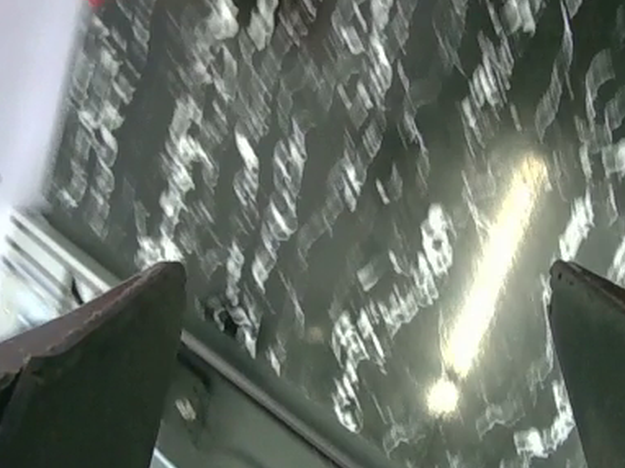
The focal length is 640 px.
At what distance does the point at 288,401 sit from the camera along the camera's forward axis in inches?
23.47

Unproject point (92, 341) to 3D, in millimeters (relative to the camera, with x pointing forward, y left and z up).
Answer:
(106, 34, -17)

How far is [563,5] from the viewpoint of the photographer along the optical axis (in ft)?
1.379

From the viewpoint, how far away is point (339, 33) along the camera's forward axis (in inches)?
21.25

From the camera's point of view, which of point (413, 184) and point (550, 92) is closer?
point (550, 92)

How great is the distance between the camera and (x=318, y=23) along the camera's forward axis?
0.553 meters

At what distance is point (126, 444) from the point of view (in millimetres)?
121

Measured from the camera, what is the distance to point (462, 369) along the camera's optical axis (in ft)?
1.588

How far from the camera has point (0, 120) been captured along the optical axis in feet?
2.631

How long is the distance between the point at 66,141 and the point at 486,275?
1.842ft

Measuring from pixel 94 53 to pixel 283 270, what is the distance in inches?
14.76

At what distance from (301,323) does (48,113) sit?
0.471 metres

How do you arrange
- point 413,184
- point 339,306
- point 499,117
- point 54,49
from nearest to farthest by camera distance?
point 499,117 → point 413,184 → point 339,306 → point 54,49

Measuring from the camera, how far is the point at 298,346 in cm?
58.5

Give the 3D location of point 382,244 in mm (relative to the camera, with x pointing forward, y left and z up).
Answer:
(524, -57, -8)

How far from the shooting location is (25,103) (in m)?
0.811

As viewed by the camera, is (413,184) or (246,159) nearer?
(413,184)

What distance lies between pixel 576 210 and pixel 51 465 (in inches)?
15.62

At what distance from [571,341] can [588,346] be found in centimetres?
1.1

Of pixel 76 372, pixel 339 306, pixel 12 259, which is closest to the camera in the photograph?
pixel 76 372

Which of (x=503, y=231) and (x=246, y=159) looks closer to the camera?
(x=503, y=231)

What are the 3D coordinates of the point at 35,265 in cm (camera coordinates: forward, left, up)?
(85.1, 35.1, -3.9)

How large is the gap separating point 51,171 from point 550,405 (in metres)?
0.653
